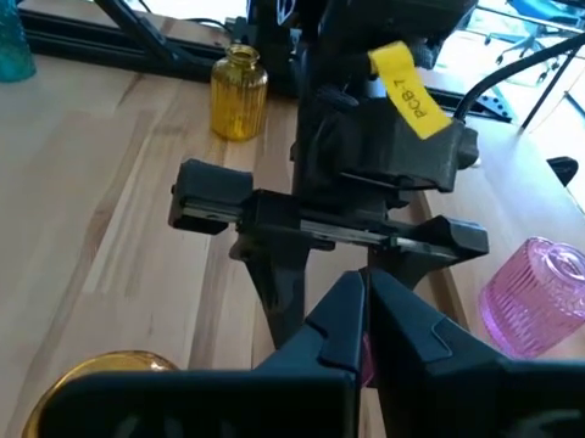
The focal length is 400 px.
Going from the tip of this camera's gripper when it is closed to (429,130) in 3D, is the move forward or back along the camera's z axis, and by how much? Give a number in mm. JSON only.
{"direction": "forward", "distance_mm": 54}

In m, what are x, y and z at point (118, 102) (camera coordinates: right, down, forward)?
(-0.204, -0.137, 0.484)

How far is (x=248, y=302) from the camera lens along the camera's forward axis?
330mm

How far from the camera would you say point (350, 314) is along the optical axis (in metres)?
0.08

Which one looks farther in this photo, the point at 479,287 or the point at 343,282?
the point at 479,287

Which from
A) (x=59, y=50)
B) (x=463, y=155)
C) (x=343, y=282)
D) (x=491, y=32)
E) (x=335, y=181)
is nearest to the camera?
(x=343, y=282)

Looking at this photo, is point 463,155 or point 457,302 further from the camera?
point 457,302

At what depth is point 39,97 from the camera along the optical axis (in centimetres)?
46.3

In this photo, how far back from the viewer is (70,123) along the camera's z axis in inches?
17.42

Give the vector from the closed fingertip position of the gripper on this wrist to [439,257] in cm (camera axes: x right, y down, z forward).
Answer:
(6.2, 0.3, 10.6)

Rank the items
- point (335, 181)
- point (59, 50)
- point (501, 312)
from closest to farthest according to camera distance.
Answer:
point (335, 181) < point (501, 312) < point (59, 50)

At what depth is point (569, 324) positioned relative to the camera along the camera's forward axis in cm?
24.2

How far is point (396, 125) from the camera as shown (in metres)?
0.16

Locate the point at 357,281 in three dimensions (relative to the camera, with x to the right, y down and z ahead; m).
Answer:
(0.016, 0.015, 0.094)

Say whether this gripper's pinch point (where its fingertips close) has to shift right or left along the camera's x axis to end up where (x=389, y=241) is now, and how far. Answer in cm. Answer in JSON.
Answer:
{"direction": "right", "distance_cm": 3.3}

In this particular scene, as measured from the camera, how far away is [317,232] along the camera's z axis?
7.62 inches

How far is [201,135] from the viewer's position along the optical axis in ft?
1.54

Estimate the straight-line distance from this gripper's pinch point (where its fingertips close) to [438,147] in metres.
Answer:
0.09

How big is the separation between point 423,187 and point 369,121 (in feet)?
0.13

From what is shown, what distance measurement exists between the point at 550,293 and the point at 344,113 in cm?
18.0

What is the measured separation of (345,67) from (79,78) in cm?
42.1

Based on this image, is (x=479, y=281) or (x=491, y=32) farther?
(x=491, y=32)

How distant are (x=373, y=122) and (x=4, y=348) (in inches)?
11.07

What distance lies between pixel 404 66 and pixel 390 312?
4.72 inches

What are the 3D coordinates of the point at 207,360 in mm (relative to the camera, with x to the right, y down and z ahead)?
(-61, 103, 293)

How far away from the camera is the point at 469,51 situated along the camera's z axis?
3173mm

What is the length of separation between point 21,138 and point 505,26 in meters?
3.79
